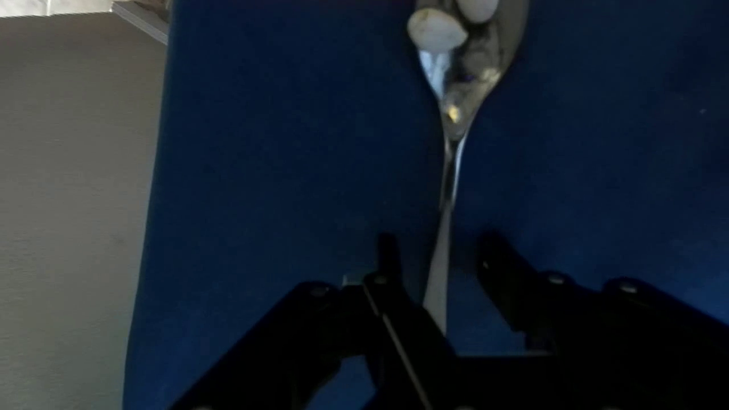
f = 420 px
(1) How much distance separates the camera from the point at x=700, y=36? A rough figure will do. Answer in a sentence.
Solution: The camera's distance to the point at x=700, y=36 comes out to 13 centimeters.
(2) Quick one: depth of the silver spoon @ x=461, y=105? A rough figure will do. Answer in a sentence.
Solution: Measured from the camera, the silver spoon @ x=461, y=105 is 14 centimeters away.
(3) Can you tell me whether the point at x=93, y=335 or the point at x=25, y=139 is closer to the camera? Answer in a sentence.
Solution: Between the point at x=93, y=335 and the point at x=25, y=139, the one closer to the camera is the point at x=93, y=335.
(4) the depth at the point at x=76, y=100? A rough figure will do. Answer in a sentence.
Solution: In camera coordinates, the point at x=76, y=100 has a depth of 71 centimeters.
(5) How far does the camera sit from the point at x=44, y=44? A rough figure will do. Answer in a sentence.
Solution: Looking through the camera, the point at x=44, y=44 is about 79 centimeters away.
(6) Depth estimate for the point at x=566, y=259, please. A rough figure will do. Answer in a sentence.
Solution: The point at x=566, y=259 appears at a camera distance of 17 centimeters.
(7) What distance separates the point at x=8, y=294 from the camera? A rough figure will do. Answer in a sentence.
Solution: The z-distance from the camera to the point at x=8, y=294 is 42 centimeters.
